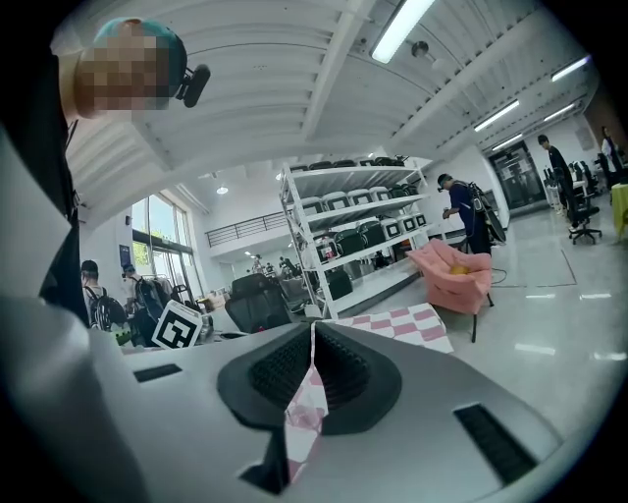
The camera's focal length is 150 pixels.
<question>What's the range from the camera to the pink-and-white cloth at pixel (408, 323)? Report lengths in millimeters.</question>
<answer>The camera is 476 mm from the pink-and-white cloth at pixel (408, 323).</answer>
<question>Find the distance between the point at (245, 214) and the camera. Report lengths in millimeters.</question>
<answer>Its depth is about 6689 mm.</answer>
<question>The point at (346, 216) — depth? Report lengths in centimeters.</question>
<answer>Its depth is about 162.4 cm.</answer>
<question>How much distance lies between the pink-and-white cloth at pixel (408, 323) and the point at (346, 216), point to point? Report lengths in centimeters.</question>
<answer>Roughly 132.6 cm.</answer>
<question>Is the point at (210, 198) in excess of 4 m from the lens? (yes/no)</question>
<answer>Yes</answer>
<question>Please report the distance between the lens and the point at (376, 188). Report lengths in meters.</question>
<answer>1.635 m or so.</answer>
